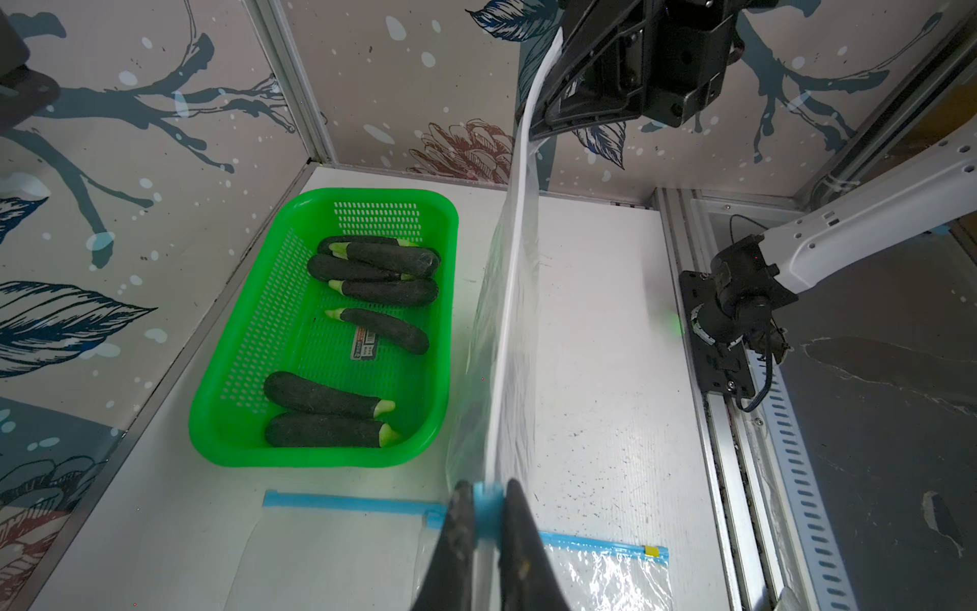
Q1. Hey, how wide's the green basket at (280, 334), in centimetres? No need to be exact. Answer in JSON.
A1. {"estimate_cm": 26}

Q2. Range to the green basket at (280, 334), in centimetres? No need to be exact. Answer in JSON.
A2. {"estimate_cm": 47}

